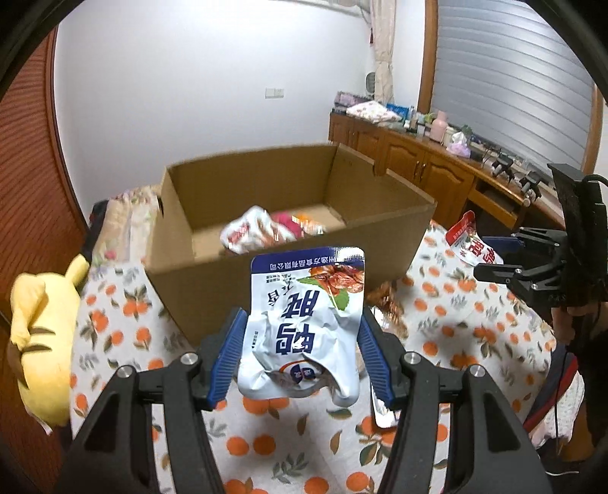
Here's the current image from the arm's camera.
0.9 in: is point (192, 423) farther than that from the camera?
A: Yes
B: No
Answer: A
Is it point (330, 84) or point (173, 114) that's closer to the camera?
A: point (330, 84)
B: point (173, 114)
Answer: B
Taking 20 in as the threshold, is point (353, 171) beyond it from the camera?
A: Yes
B: No
Answer: B
depth from camera for point (113, 205)
A: 14 in
B: 20 in
C: 30 in
D: 45 in
Answer: C
What's the range from the camera to point (133, 130)?
A: 78 in
B: 51 in
C: 33 in
Answer: B
Guess how far point (424, 281) is from the lens.
A: 12 in
B: 43 in
C: 19 in
D: 28 in
Answer: A
